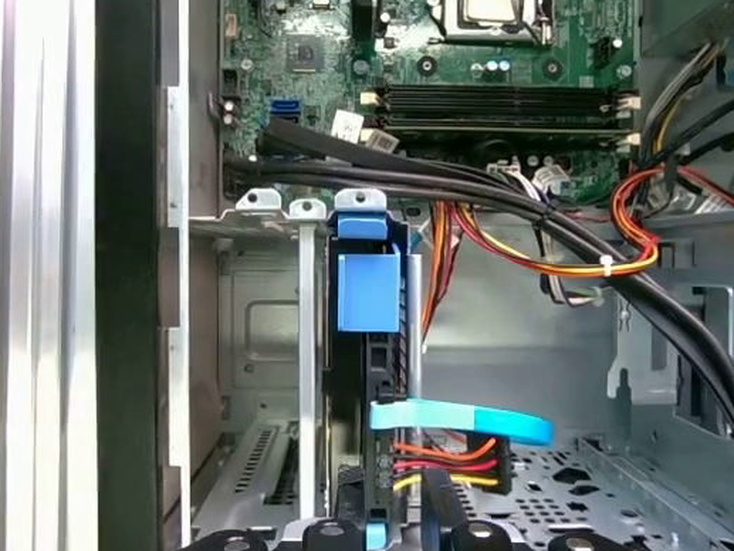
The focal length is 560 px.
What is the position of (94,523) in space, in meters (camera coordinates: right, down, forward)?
(-0.084, 0.077, 0.172)

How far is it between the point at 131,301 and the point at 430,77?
0.23 m

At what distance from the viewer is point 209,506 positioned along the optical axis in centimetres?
22.1

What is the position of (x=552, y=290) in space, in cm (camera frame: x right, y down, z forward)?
(9.7, 0.8, 29.4)

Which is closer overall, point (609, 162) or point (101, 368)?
point (101, 368)

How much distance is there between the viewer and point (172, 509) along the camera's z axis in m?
0.18

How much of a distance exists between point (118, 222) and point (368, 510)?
0.406 feet

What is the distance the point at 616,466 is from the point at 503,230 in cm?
14.9

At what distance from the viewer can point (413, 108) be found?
320 millimetres

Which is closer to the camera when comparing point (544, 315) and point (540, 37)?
point (540, 37)

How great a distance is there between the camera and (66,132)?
340mm

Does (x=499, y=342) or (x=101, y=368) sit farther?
(x=499, y=342)

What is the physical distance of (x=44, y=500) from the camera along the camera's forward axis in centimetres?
34.7

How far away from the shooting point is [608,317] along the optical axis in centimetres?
35.6

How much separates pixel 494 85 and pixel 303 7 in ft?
0.40

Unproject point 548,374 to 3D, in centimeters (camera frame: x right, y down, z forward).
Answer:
(11.4, 6.2, 35.4)

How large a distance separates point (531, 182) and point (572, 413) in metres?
0.15

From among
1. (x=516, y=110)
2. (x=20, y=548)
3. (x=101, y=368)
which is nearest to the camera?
(x=101, y=368)

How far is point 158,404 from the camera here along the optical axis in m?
0.17

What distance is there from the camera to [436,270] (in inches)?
10.87

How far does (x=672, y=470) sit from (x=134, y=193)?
30.0 cm

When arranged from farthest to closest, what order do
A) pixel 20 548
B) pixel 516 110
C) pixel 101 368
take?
1. pixel 20 548
2. pixel 516 110
3. pixel 101 368

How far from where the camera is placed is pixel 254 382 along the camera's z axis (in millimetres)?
343
